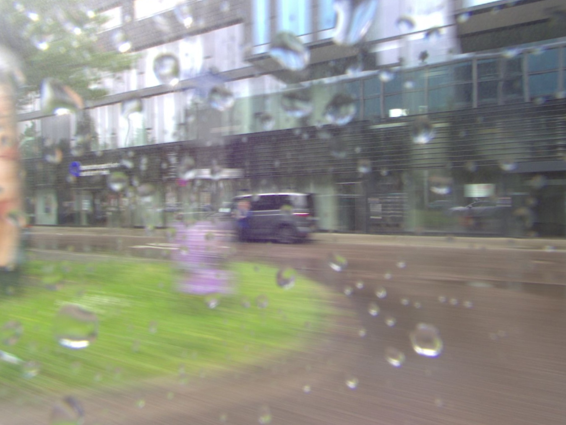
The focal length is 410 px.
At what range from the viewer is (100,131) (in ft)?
89.8

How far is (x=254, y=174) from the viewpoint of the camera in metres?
21.8

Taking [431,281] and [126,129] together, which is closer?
[431,281]

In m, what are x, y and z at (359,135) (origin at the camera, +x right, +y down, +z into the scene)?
(4.27, -4.13, 23.27)

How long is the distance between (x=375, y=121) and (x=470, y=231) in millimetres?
6090

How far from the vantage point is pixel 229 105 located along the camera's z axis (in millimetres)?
5349

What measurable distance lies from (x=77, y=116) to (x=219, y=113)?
89.2 ft

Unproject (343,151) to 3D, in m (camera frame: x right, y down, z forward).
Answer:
(2.98, -2.90, 20.54)

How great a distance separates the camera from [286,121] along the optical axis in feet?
69.7

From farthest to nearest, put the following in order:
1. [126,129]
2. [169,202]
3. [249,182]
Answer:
[126,129] → [169,202] → [249,182]

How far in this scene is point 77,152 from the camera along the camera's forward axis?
2773cm

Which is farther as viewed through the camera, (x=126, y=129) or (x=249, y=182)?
(x=126, y=129)

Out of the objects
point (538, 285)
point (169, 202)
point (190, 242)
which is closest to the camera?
point (190, 242)

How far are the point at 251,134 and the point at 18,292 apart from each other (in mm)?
16272

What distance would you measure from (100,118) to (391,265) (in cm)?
2378

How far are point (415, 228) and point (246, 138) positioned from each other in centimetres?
956

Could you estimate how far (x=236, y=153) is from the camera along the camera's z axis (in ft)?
74.6

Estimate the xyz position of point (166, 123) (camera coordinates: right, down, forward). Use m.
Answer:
(-7.14, -5.28, 24.84)

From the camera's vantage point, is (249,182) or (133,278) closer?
(133,278)

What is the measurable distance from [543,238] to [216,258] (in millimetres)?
15579

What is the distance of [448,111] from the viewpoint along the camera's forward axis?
56.7 ft

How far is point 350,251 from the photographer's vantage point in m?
13.2

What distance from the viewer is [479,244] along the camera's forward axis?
582 inches
